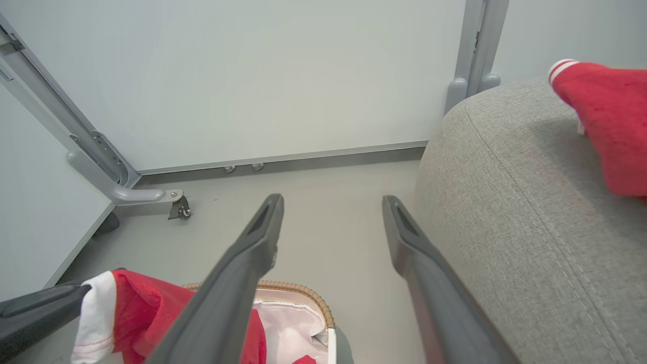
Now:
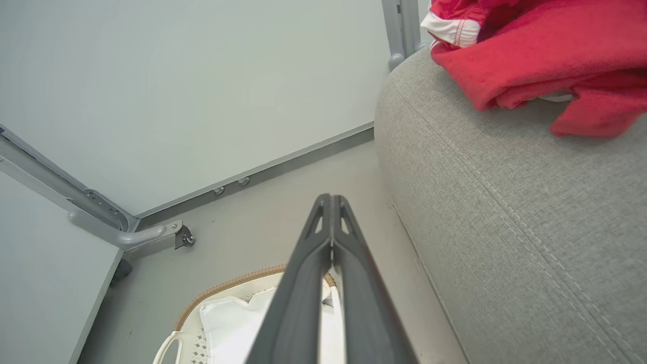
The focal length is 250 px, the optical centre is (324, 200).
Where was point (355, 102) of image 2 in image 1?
[400, 117]
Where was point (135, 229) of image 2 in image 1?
[133, 186]
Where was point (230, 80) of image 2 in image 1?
[275, 58]
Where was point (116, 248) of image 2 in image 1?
[108, 201]
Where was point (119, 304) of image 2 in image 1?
[96, 258]
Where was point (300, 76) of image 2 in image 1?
[351, 74]
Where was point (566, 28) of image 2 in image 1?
out of view
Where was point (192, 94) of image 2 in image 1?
[230, 62]
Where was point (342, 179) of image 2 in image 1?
[363, 195]
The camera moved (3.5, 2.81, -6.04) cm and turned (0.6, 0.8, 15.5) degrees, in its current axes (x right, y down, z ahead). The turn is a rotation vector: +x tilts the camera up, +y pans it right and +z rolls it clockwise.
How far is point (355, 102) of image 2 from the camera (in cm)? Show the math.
In image 1: (400, 117)
Lens distortion: small
With the camera's turn undone = (400, 117) rotated by (-0.6, -0.8, -15.5) degrees = (372, 103)
Parallax in x = 372 - 355 = 17 px
Pixels from centre = 372 - 324 = 48 px
Depth = (focal length · move right - pixels from centre · move ahead) / parallax = (250 · 3.5 - 48 · (-6.04)) / 17 = (875 - (-289.92)) / 17 = 1164.92 / 17 = 68.5 cm
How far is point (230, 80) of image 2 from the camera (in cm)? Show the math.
In image 1: (275, 58)
Lens distortion: small
With the camera's turn undone = (275, 58) rotated by (-0.6, -0.8, -15.5) degrees = (236, 80)
Parallax in x = 236 - 230 = 6 px, too small to triangulate
Estimated depth ≈ 60.6 cm
